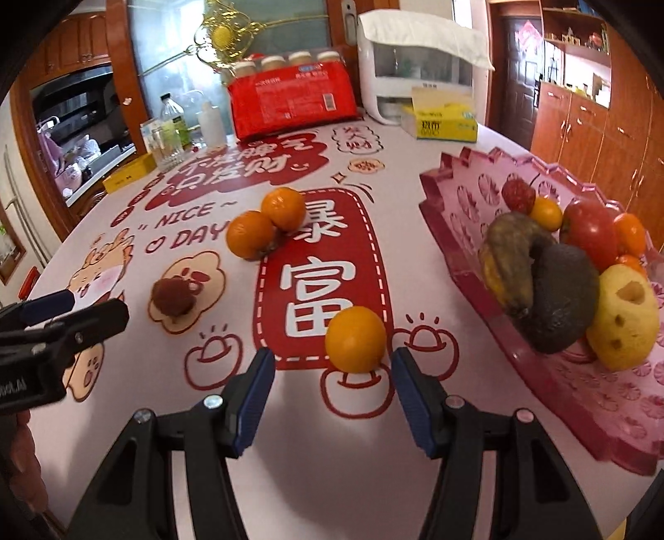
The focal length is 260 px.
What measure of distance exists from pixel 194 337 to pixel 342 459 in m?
0.125

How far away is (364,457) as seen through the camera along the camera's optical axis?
10.2 centimetres

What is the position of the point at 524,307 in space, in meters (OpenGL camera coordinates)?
(0.092, -0.010, -0.096)

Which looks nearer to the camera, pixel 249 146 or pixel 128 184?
pixel 249 146

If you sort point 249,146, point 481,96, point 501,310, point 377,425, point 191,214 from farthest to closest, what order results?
1. point 481,96
2. point 249,146
3. point 191,214
4. point 377,425
5. point 501,310

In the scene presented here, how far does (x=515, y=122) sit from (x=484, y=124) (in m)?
0.429

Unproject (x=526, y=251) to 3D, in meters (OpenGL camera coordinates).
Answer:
(0.107, 0.019, -0.110)

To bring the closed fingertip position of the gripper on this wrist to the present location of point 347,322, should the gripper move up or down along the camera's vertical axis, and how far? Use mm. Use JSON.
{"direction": "up", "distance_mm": 19}

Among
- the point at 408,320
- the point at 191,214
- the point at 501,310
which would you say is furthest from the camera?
the point at 191,214

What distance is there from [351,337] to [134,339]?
0.580ft

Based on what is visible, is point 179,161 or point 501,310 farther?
point 179,161

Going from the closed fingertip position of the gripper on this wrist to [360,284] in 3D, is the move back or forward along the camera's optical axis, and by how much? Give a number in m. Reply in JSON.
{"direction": "forward", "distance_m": 0.046}

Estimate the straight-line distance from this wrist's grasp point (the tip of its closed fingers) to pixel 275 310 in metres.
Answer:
0.058

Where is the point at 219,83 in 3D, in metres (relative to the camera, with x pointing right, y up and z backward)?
(-0.331, 0.589, -0.505)

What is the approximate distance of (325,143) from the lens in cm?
39.8

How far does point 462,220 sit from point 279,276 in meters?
0.136

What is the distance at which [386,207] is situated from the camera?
23.9cm

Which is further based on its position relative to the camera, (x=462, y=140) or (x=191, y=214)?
(x=462, y=140)

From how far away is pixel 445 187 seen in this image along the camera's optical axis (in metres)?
0.137

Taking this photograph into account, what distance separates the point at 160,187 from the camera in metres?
0.388

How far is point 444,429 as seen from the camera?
66mm

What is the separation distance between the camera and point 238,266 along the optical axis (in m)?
0.201

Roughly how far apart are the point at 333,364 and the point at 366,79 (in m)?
0.579

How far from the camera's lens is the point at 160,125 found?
470 mm

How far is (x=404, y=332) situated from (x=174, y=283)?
0.531 ft

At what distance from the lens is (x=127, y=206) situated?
369 millimetres

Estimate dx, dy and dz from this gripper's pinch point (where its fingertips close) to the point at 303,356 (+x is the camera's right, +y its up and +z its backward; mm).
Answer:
(-18, -4, -14)
